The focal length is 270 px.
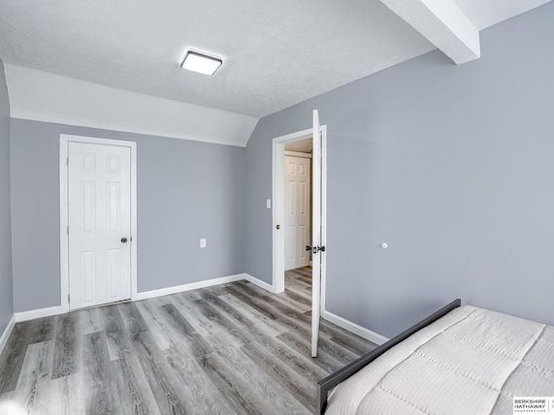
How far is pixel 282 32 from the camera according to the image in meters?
1.88

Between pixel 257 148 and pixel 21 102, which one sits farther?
pixel 257 148

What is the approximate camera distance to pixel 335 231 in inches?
112

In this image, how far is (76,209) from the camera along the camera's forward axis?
3075mm

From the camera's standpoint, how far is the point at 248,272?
429cm

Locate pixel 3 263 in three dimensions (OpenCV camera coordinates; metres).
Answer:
(-2.46, 0.50, 2.39)

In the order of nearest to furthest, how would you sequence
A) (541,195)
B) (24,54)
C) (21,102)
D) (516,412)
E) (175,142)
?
(516,412)
(541,195)
(24,54)
(21,102)
(175,142)

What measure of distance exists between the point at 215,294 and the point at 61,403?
2056mm

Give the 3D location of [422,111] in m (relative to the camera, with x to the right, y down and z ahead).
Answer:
(1.17, -0.77, 2.20)

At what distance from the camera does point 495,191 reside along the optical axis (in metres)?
1.83

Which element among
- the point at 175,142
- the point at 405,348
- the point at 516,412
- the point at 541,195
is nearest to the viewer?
the point at 516,412

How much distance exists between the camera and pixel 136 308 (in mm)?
3209

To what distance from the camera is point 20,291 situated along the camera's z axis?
111 inches

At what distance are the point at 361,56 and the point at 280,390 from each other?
261 centimetres

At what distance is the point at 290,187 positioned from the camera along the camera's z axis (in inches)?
189

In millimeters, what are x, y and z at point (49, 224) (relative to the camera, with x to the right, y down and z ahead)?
(-2500, 187, 2937)

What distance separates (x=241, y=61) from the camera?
2286 mm

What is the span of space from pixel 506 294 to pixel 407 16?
5.93 ft

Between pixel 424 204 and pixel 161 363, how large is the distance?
2.48 m

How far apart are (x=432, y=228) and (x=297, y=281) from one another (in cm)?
254

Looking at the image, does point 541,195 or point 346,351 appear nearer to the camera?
point 541,195

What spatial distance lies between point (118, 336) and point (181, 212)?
1.71 meters
